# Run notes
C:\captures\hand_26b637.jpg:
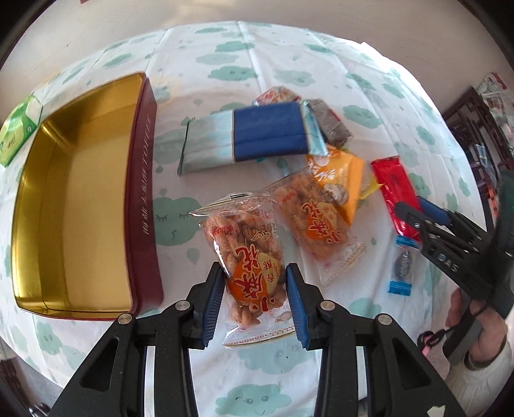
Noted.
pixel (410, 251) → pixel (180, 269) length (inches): 9.7
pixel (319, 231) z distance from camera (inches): 6.0
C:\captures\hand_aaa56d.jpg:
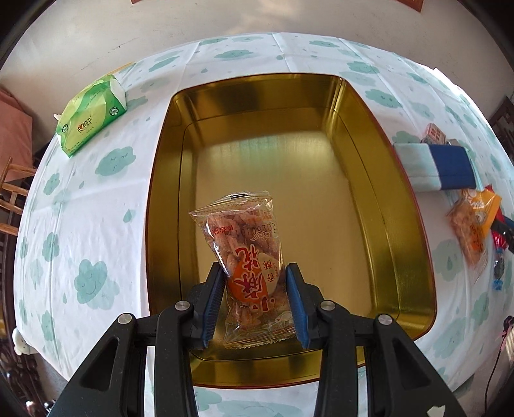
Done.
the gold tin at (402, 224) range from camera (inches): 4.7
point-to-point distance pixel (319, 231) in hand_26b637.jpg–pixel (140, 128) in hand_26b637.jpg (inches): 6.8
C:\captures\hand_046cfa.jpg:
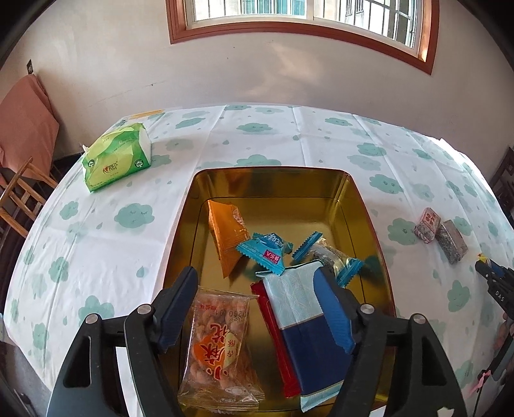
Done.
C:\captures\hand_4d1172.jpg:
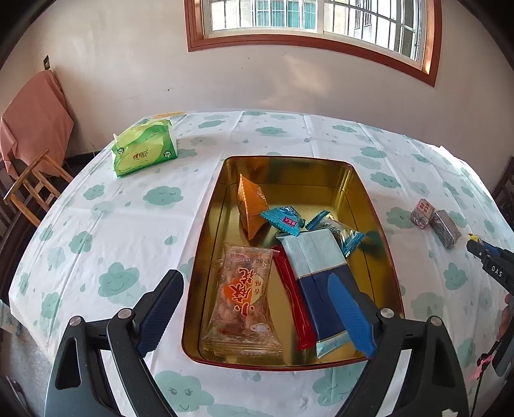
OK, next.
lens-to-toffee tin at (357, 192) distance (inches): 8.9
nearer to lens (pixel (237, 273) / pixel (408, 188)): pixel (237, 273)
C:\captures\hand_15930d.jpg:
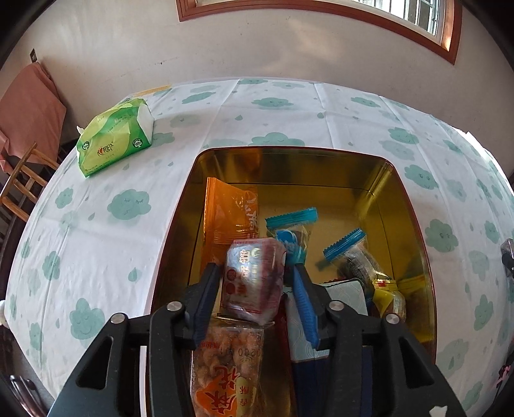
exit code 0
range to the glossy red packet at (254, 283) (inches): 4.2
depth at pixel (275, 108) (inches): 11.1
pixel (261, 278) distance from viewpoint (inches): 4.1
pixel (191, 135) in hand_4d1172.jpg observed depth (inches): 16.2
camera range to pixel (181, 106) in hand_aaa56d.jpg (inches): 6.4
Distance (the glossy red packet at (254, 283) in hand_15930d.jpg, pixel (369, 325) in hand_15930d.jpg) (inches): 2.5
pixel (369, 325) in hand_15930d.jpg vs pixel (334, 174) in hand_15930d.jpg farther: pixel (334, 174) in hand_15930d.jpg
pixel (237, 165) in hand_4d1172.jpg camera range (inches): 10.2
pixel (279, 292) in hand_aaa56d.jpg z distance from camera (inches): 4.2
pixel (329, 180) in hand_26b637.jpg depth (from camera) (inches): 5.9
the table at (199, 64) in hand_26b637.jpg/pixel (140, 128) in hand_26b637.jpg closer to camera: pixel (140, 128) in hand_26b637.jpg
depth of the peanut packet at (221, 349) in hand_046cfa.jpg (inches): 4.3
